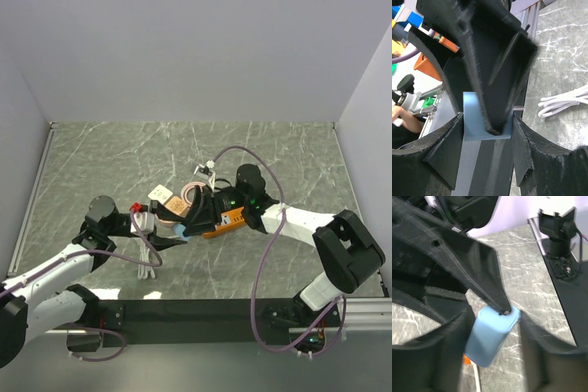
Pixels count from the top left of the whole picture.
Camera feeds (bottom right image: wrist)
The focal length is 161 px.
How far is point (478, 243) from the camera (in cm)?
16.0
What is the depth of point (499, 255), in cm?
57.3
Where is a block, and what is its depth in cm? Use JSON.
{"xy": [490, 339], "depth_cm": 11.8}
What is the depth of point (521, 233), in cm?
63.6
